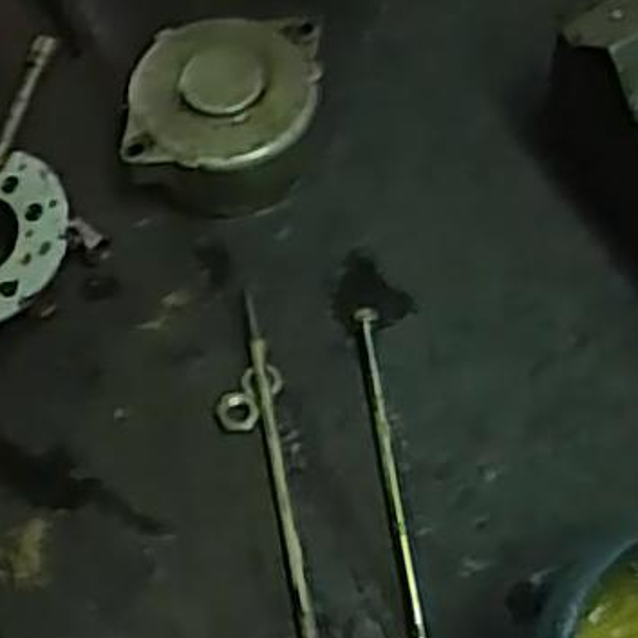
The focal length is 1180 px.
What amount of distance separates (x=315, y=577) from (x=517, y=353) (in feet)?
0.390

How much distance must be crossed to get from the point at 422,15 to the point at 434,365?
0.178 metres

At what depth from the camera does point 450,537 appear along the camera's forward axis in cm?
43.0

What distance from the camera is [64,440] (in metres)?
0.451

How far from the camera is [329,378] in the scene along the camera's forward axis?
0.460m

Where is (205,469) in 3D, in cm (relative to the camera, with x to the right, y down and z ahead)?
(-4.3, 5.7, 44.4)

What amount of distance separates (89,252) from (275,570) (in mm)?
153

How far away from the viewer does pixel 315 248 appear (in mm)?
486

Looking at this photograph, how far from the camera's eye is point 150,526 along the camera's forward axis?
43.6 centimetres

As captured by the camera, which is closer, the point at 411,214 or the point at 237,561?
the point at 237,561

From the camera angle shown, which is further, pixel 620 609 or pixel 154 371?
pixel 154 371

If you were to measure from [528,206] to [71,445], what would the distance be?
21.4 cm

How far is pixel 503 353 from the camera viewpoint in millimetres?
464

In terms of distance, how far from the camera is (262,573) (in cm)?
42.4

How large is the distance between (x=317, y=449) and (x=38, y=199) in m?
0.148

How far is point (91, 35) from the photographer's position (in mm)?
560

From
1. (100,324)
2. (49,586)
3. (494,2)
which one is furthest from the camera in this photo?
(494,2)

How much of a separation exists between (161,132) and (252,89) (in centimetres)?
4.1

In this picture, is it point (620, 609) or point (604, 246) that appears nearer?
point (620, 609)

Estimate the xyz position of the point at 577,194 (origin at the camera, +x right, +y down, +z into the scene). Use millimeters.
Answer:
(109, -53, 503)

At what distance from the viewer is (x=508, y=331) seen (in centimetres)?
46.9

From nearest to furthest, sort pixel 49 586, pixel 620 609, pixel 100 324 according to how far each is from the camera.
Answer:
pixel 620 609 < pixel 49 586 < pixel 100 324

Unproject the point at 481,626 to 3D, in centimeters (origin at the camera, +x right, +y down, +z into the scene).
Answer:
(5.7, 10.8, 41.6)
